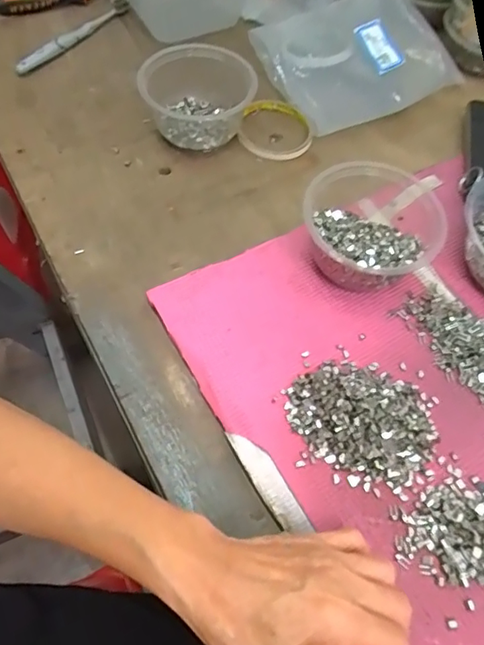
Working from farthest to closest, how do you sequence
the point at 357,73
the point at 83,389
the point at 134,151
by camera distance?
the point at 83,389 > the point at 357,73 > the point at 134,151

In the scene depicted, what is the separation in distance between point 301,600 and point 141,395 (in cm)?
19.6

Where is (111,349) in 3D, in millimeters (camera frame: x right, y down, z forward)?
(-107, 22, 428)

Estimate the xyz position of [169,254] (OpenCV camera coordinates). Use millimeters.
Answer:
(-66, -63, 475)

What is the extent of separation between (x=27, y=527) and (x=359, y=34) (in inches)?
23.41

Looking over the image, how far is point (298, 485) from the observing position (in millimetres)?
367

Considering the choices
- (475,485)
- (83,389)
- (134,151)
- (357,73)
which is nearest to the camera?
(475,485)

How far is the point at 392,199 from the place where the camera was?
0.507 m

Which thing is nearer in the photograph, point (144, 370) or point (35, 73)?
point (144, 370)

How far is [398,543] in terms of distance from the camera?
351 millimetres

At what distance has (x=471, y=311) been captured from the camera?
0.450m

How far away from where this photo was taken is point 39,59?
0.585 metres

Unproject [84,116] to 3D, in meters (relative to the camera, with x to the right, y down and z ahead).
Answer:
(-0.170, -0.223, 0.557)

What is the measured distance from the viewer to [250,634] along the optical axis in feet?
0.869

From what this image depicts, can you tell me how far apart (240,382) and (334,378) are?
7.3 cm

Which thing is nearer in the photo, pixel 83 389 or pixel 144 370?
pixel 144 370

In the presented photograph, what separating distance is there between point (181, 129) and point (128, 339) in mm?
238

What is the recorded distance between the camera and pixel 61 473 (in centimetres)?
30.4

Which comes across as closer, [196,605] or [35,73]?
[196,605]

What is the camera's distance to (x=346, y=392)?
0.384 m

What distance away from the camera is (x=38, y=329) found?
1044 millimetres

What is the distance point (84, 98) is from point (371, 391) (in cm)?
44.2

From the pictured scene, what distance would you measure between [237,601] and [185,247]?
0.994 feet
